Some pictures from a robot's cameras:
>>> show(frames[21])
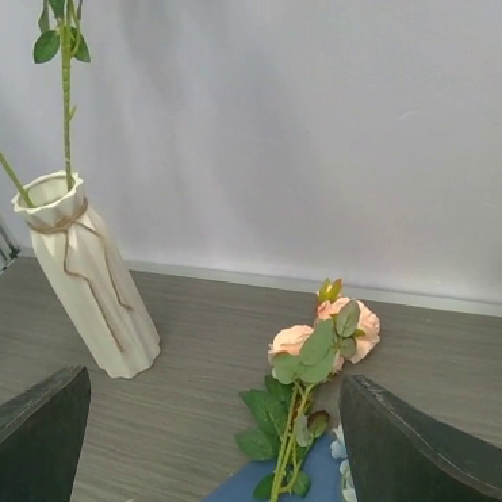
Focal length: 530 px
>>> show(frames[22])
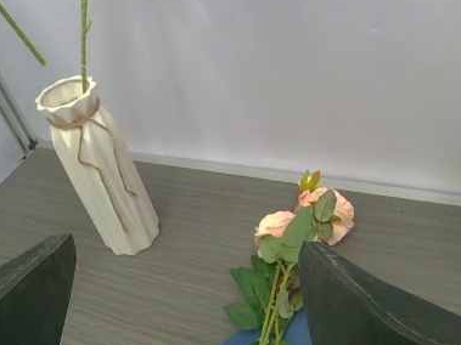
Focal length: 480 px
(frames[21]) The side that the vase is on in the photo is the left.
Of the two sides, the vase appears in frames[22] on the left.
